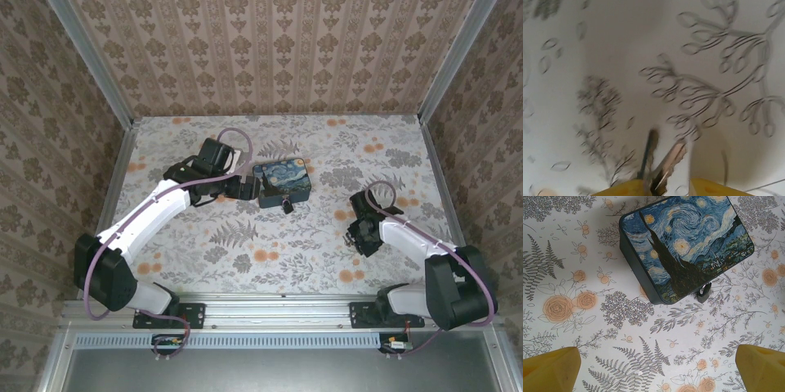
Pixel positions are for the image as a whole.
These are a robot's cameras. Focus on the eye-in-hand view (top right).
The approach-axis offset between the TCP and the silvery key near (670, 163) is 7 millimetres.
Before approaching the silvery key near (670, 163), the arm must first move 2 millimetres to the right and 7 millimetres up.
